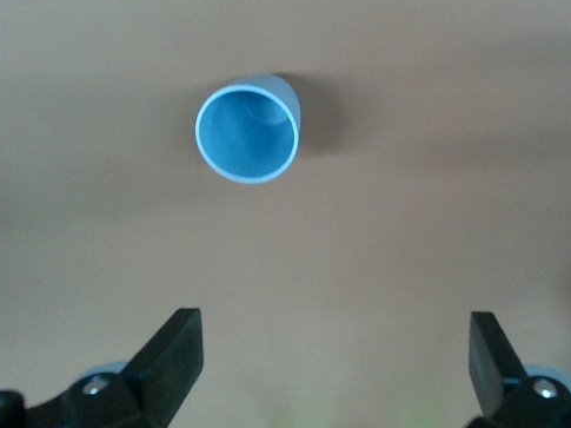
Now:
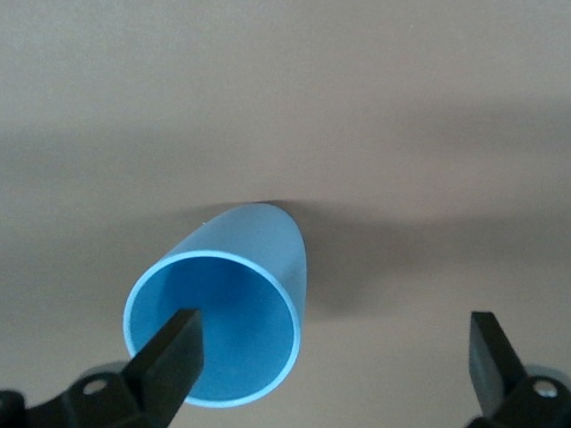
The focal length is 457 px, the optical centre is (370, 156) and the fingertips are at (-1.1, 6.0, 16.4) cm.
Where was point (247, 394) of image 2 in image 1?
[258, 176]
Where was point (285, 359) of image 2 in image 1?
[286, 157]
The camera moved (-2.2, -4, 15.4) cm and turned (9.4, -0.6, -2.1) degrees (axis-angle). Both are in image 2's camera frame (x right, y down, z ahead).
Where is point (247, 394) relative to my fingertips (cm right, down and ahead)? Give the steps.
Match in image 1: (258, 176)
Lens distortion: small
Without the rotation = (258, 176) rotated by (-9.4, 0.6, 2.1) degrees = (259, 248)
Shift in y = 248 - 394 = -146 px
Pixels from centre = 248 - 156 = 92 px
Depth = (focal length * move down - pixels from centre * move ahead) / shift = (457 * (-4) - 92 * 15.4) / (-146) = (-1828 - 1416.8) / (-146) = -3244.8 / (-146) = 22.2 cm
Right of the camera = (x - centre x) * depth / focal length = (247 - 370) * 22.2 / 457 = -6.0 cm
Down from the camera = (y - centre y) * depth / focal length = (394 - 156) * 22.2 / 457 = 11.6 cm
From the fingertips = (right, down, depth) - fingertips = (-6.0, 11.6, 22.2) - (-1.1, 6.0, 16.4) = (-4.9, 5.6, 5.8) cm
Would the fingertips close on that exact spot? no
